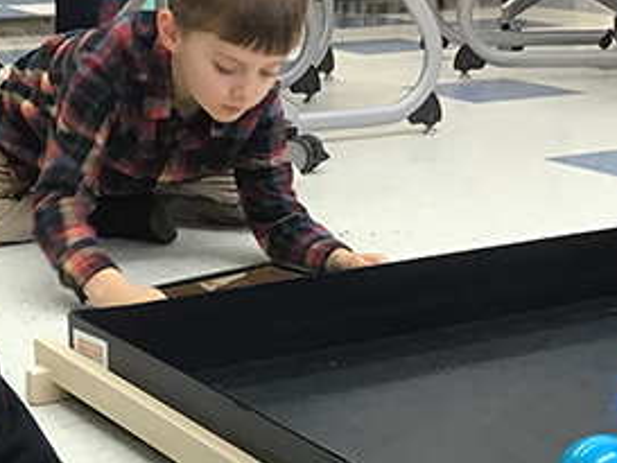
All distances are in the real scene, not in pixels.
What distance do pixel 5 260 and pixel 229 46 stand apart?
512 millimetres

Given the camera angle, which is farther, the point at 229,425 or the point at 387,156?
the point at 387,156

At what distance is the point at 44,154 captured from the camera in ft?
5.76

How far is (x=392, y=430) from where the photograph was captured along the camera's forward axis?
1.15 meters

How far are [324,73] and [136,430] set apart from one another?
225 centimetres

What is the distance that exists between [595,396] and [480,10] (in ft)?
12.1

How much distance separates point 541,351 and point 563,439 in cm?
22

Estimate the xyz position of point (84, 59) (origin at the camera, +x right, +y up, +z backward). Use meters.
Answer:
(-0.25, 0.19, -1.58)

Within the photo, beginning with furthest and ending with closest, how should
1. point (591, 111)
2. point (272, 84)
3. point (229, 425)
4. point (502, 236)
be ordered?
point (591, 111)
point (502, 236)
point (272, 84)
point (229, 425)

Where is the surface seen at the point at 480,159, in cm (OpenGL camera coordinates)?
(28, 12, -243)

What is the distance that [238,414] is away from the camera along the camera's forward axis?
1.07 meters

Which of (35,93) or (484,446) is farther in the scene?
(35,93)

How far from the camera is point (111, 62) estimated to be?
1.57 metres

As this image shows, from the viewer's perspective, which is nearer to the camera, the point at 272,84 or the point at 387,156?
the point at 272,84

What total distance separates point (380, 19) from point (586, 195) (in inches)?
107

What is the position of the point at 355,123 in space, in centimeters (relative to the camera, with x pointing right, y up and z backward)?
(8, 19, -262)

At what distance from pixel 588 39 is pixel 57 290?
259 cm

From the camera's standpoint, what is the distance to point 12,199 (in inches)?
73.0

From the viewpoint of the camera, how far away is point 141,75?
1.58 metres

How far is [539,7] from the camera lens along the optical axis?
16.0ft

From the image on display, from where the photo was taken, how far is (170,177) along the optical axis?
5.56 ft

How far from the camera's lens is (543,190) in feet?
7.17

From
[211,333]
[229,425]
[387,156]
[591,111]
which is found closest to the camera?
[229,425]
